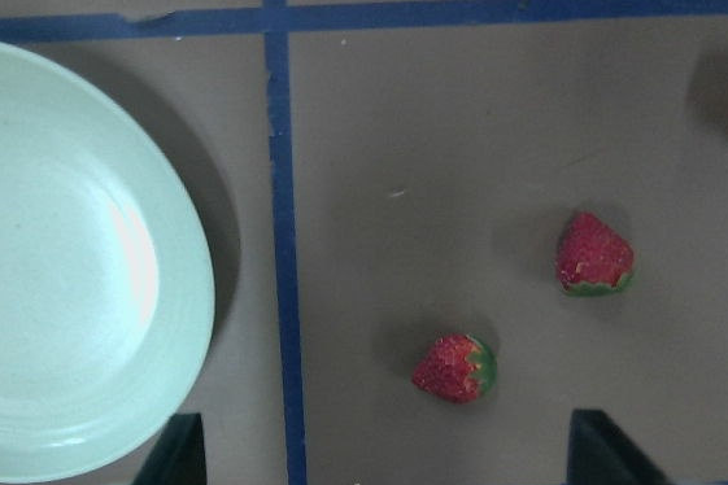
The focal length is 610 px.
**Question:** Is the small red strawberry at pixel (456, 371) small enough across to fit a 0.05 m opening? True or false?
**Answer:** True

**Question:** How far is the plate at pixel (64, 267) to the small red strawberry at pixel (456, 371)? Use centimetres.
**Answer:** About 18.2 cm

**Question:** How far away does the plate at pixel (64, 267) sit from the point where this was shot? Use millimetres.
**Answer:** About 276 mm

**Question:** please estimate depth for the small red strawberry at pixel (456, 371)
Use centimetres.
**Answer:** About 26.7 cm

